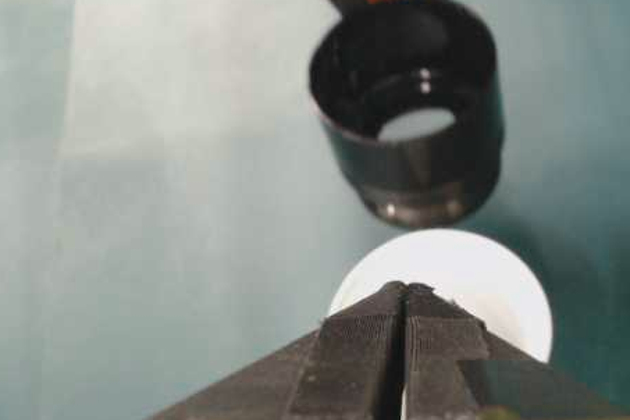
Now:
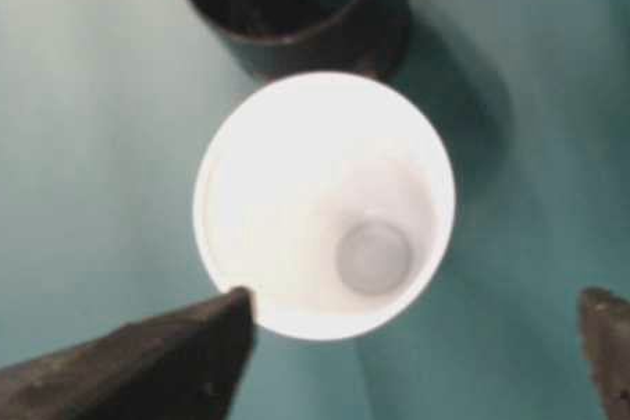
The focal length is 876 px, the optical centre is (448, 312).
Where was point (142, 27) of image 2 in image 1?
[286, 196]
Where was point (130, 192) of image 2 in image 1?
[250, 327]
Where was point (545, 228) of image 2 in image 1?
[620, 399]
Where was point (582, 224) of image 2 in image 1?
out of view
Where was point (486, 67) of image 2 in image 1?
[578, 259]
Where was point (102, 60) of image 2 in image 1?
[247, 218]
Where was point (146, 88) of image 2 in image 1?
[281, 244]
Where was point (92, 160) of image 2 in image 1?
[222, 297]
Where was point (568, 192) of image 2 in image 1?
out of view
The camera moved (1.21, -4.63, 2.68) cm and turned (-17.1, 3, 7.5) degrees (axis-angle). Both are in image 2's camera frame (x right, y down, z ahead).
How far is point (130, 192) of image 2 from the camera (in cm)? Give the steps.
Match in image 1: (250, 327)
Lens distortion: small
With the camera's turn undone = (250, 327) rotated by (17.1, -3, -7.5) degrees = (179, 89)
Disparity in y = 89 - 192 = -103 px
Pixels from centre = 89 - 312 = -223 px
Depth = (focal length × move down - pixels from centre × move ahead) / disparity = (876 × (-4.63) - (-223) × 2.68) / (-103) = (-4055.88 - (-597.64)) / (-103) = -3458.24 / (-103) = 33.6 cm
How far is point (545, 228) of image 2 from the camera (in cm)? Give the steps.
Match in image 1: (620, 399)
Lens distortion: small
With the camera's turn undone = (620, 399) rotated by (17.1, -3, -7.5) degrees = (568, 115)
Disparity in y = 115 - 228 = -113 px
Pixels from centre = 115 - 312 = -197 px
Depth = (focal length × move down - pixels from centre × move ahead) / disparity = (876 × (-4.63) - (-197) × 2.68) / (-113) = (-4055.88 - (-527.96)) / (-113) = -3527.92 / (-113) = 31.2 cm
